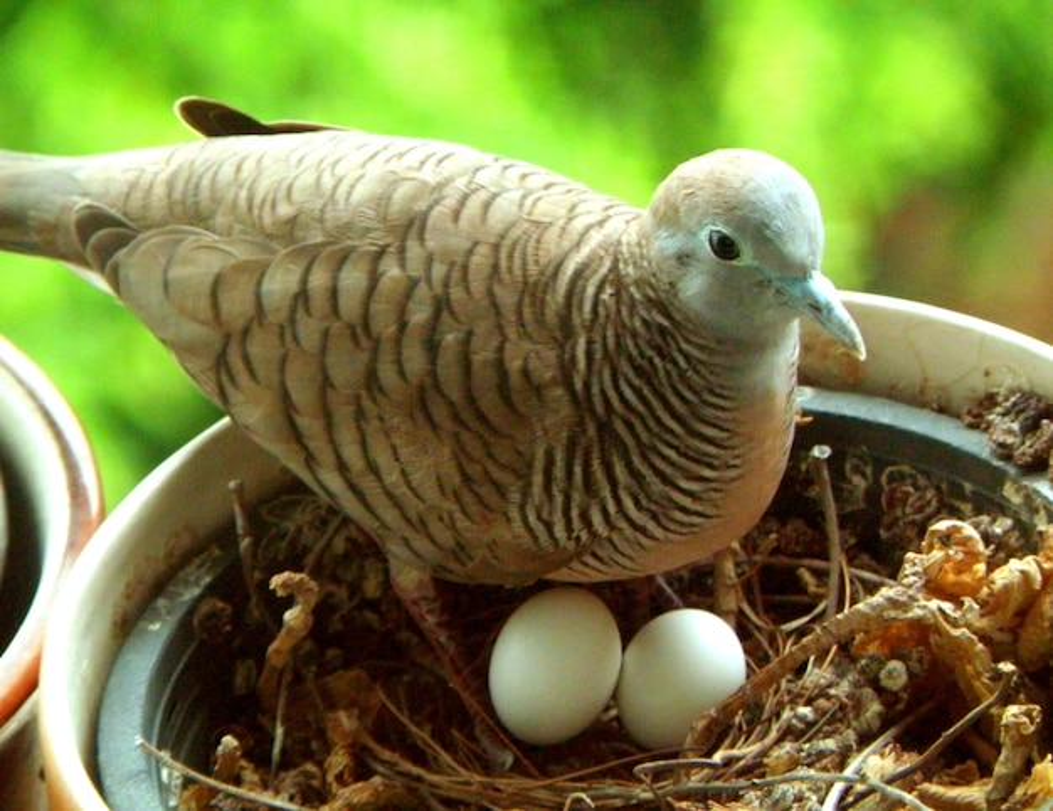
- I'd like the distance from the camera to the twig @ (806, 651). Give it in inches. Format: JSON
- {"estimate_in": 10.4}
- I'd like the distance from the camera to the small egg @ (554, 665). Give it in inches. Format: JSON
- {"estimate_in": 10.8}
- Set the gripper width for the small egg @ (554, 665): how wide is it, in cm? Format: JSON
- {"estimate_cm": 1.7}
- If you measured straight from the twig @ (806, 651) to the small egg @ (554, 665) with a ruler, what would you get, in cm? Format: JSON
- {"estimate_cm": 3.4}
